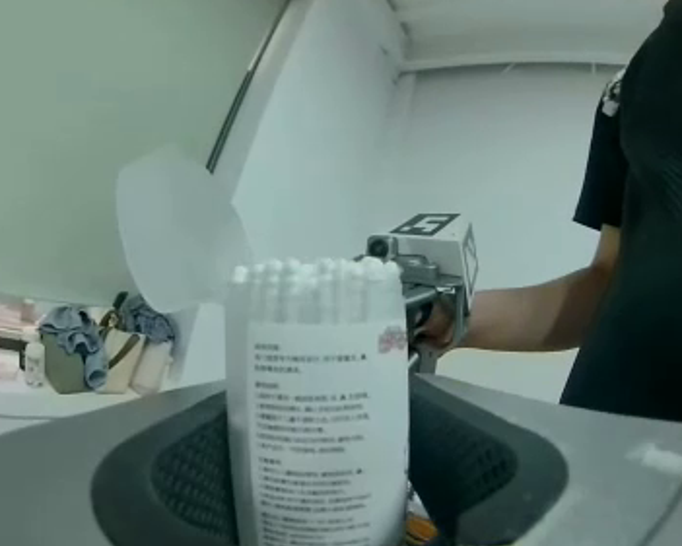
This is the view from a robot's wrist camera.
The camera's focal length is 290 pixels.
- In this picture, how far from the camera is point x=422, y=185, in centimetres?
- That's 182.3 centimetres.
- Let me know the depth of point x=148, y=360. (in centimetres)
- Roughly 100.8 centimetres from the viewpoint.
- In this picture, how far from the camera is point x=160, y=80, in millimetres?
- That's 953 millimetres.
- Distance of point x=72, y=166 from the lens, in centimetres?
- It's about 81.1 centimetres away.
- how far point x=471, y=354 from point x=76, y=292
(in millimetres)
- Around 1884 millimetres.
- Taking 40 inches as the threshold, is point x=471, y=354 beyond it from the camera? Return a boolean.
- True
